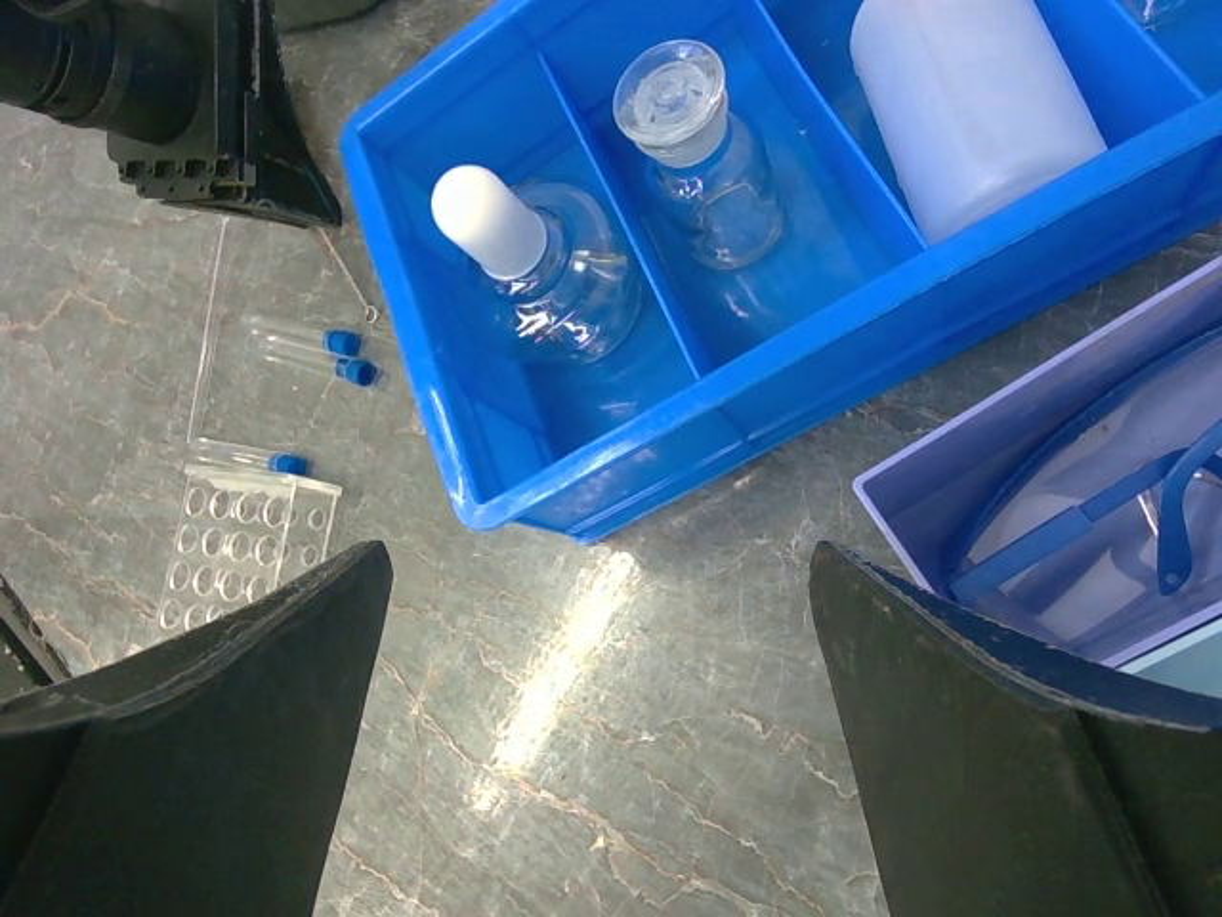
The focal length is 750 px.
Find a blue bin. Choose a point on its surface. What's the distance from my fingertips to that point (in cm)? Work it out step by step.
Where the fingertips would meet: at (598, 564), depth ≈ 14.9 cm
Blue bin: at (646, 438), depth ≈ 23.1 cm
Ahead = object depth − fingertip depth = 23.1 − 14.9 = 8.2 cm
Right of the fingertips ≈ 1.4 cm
Down from the fingertips ≈ -2.7 cm
Total distance = √(ahead² + right² + down²) = √(8.2² + 1.4² + (-2.7)²) = 8.7 cm
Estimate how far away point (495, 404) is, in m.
0.301
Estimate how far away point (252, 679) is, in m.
0.093
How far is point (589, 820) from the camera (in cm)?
29.9
